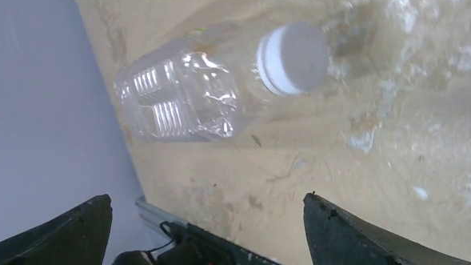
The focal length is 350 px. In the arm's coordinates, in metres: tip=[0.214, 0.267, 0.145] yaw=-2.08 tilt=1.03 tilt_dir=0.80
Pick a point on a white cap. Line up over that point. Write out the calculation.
White cap: at (293, 51)
Going straight down, the gripper lands at: (395, 138)
Offset right in the image ~ -0.046 m
Offset up in the image ~ 0.048 m
Image right, in the arm's axes = (cos(yaw), sin(yaw)) = (cos(-2.08), sin(-2.08)) = (-0.487, -0.873)
Image up, in the arm's axes = (-sin(yaw), cos(yaw)) = (0.873, -0.487)
Move = offset right * image right + offset up * image up = -0.046 * (-0.487, -0.873) + 0.048 * (0.873, -0.487) = (0.064, 0.017) m
New position = tip + move = (0.214, 0.267) + (0.064, 0.017) = (0.278, 0.284) m
Distance to move = sqrt(0.064**2 + 0.017**2) = 0.066 m
Lined up already (within 0.02 m)? 0.066 >= 0.02, so no
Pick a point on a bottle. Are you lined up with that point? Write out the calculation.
Bottle: at (203, 86)
Going straight down, the gripper lands at: (395, 138)
Offset right in the image ~ -0.096 m
Offset up in the image ~ 0.016 m
Image right, in the arm's axes = (cos(yaw), sin(yaw)) = (cos(-2.08), sin(-2.08)) = (-0.487, -0.873)
Image up, in the arm's axes = (-sin(yaw), cos(yaw)) = (0.873, -0.487)
Move = offset right * image right + offset up * image up = -0.096 * (-0.487, -0.873) + 0.016 * (0.873, -0.487) = (0.061, 0.076) m
New position = tip + move = (0.214, 0.267) + (0.061, 0.076) = (0.275, 0.343) m
Distance to move = sqrt(0.061**2 + 0.076**2) = 0.097 m
Lined up (within 0.02 m)? 0.097 >= 0.02, so no
